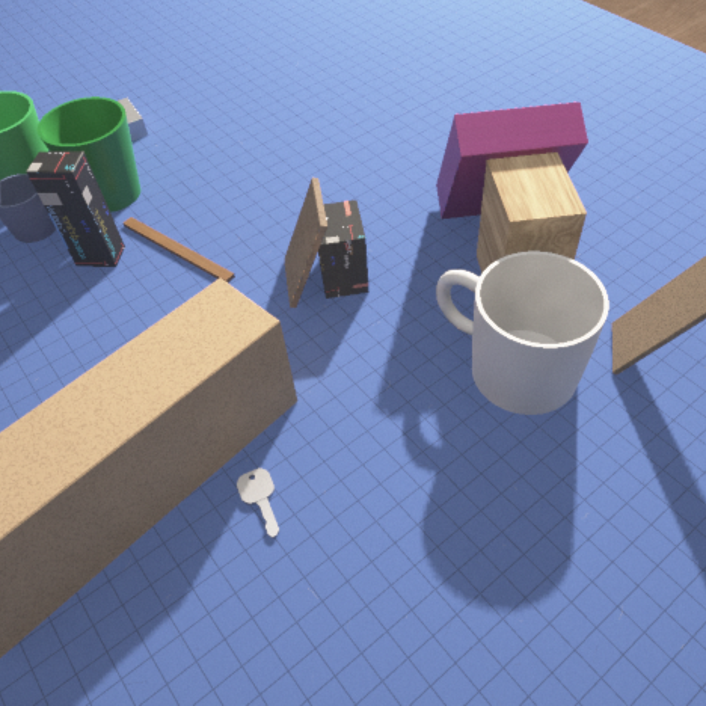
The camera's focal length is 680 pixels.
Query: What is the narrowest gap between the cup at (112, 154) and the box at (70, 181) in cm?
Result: Approximately 3 cm
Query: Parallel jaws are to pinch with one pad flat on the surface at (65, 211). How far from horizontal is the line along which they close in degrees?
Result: Approximately 0°
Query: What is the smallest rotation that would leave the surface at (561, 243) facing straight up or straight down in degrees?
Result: Approximately 90°
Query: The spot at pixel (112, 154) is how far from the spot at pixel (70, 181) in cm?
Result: Approximately 8 cm
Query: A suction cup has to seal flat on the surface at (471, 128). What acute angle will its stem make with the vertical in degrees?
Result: Approximately 27°
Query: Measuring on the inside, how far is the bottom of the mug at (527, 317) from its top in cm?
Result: Approximately 7 cm
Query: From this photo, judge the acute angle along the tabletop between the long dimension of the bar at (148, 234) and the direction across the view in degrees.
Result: Approximately 37°
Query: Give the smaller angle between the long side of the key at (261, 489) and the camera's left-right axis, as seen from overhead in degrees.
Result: Approximately 67°
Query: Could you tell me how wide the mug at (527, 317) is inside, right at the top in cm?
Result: Approximately 8 cm
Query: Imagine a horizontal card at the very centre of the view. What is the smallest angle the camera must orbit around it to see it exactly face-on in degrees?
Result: Approximately 38°
